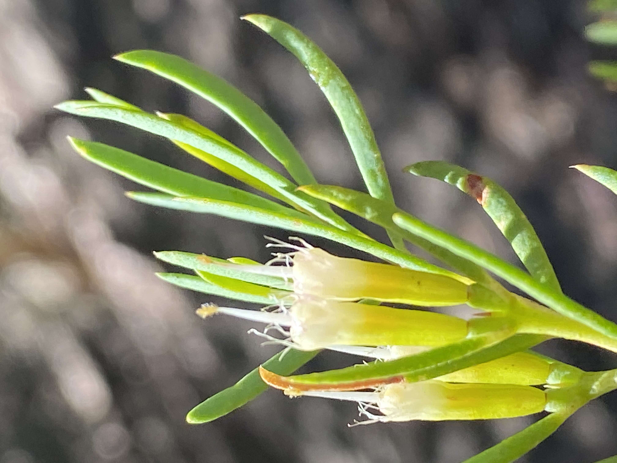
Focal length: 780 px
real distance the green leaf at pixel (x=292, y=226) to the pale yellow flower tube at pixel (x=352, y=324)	4 mm
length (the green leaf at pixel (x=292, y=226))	13 mm
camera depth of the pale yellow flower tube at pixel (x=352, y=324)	28 mm
